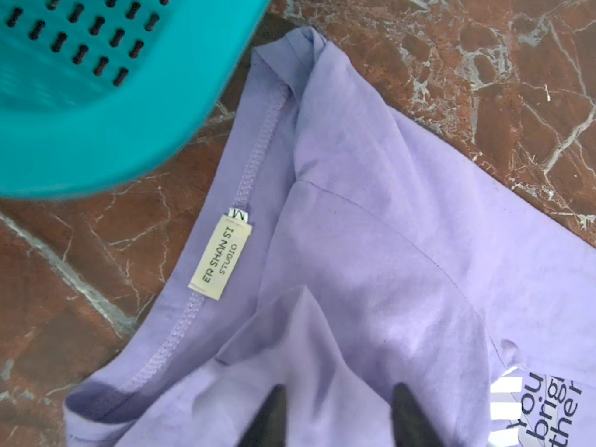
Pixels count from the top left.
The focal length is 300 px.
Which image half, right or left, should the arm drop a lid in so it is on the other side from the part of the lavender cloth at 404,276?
left
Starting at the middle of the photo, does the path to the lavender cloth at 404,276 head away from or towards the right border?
towards
